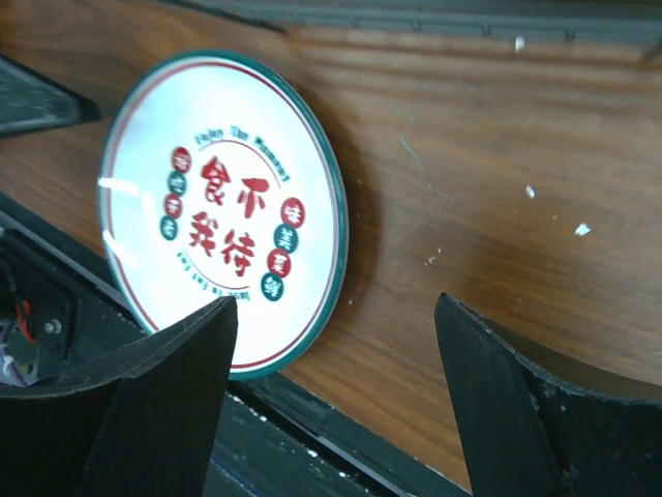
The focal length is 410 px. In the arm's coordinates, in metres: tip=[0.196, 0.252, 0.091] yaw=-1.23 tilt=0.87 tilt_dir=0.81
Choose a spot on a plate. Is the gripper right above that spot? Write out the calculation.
Plate: at (223, 202)
Going straight down, the gripper lands at: (406, 272)
Offset right in the picture ~ -0.120 m
Offset up in the picture ~ 0.038 m
Picture right, in the arm's axes = (cos(yaw), sin(yaw)) = (cos(-1.23), sin(-1.23)) = (0.334, -0.942)
Picture up, in the arm's axes = (-sin(yaw), cos(yaw)) = (0.942, 0.334)
Move = offset right * picture right + offset up * picture up = -0.120 * (0.334, -0.942) + 0.038 * (0.942, 0.334) = (-0.004, 0.126) m
Target = tip + move = (0.196, 0.252) + (-0.004, 0.126) = (0.192, 0.378) m
Distance to move = sqrt((-0.004)**2 + 0.126**2) = 0.126 m
Lined up (within 0.02 m)? 0.126 >= 0.02, so no
